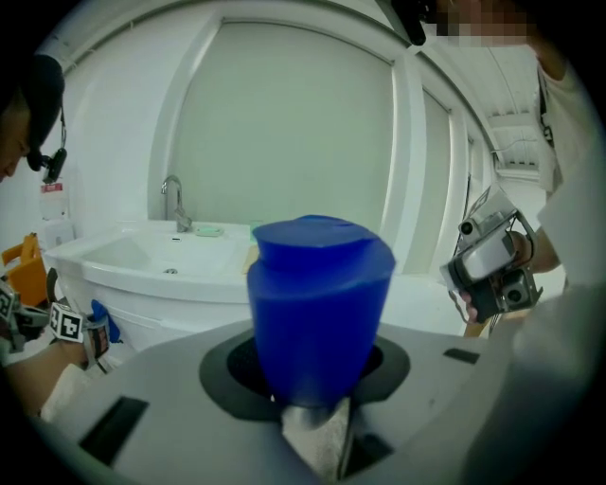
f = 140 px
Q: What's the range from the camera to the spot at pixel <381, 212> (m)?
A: 1.067 metres
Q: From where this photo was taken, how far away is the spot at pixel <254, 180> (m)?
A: 0.786 metres
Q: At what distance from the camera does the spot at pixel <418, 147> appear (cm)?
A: 81.1 centimetres
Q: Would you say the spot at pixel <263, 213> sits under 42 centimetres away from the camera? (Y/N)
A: N
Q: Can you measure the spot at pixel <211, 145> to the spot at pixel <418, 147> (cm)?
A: 146.6 centimetres
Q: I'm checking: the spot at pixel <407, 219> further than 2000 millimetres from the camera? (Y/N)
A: N
